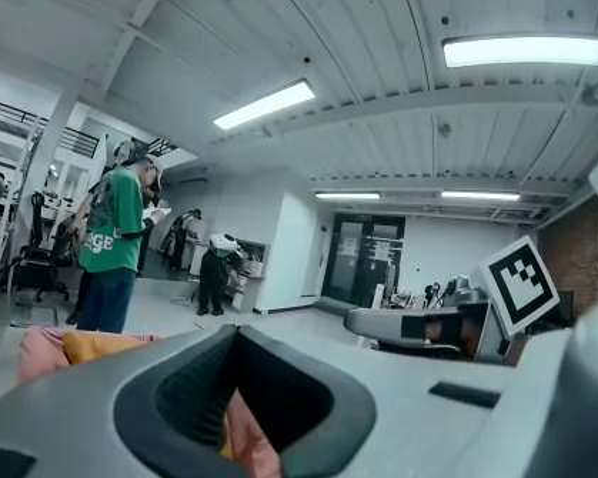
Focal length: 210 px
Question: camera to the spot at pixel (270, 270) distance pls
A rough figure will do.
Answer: Roughly 399 cm.

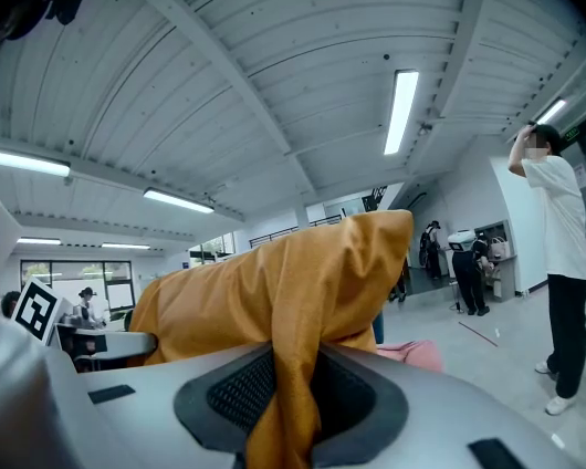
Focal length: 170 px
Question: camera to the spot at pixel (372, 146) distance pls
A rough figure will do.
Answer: Roughly 245 cm.

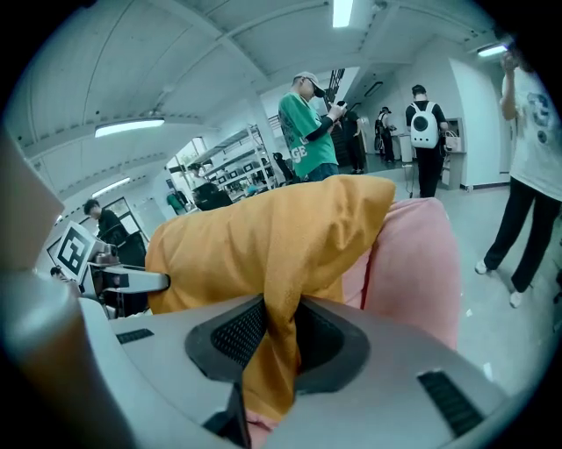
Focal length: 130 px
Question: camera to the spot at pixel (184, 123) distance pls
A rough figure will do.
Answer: Roughly 204 cm.

